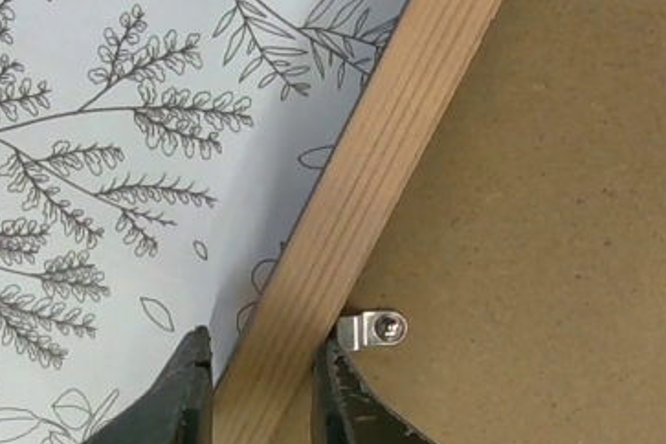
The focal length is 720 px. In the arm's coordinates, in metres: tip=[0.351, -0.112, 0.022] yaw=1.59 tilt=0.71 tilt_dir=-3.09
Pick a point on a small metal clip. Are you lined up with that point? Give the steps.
Small metal clip: at (373, 327)
Going straight down, the gripper lands at: (267, 361)
Offset right in the image ~ 0.022 m
Offset up in the image ~ 0.006 m
Image right, in the arm's axes = (cos(yaw), sin(yaw)) = (cos(1.59), sin(1.59)) = (-0.019, 1.000)
Image up, in the arm's axes = (-sin(yaw), cos(yaw)) = (-1.000, -0.019)
Move = offset right * image right + offset up * image up = 0.022 * (-0.019, 1.000) + 0.006 * (-1.000, -0.019) = (-0.006, 0.022) m
Target = tip + move = (0.351, -0.112) + (-0.006, 0.022) = (0.345, -0.090) m
Distance to move = sqrt((-0.006)**2 + 0.022**2) = 0.023 m
Lined up (within 0.02 m)? 0.023 >= 0.02, so no
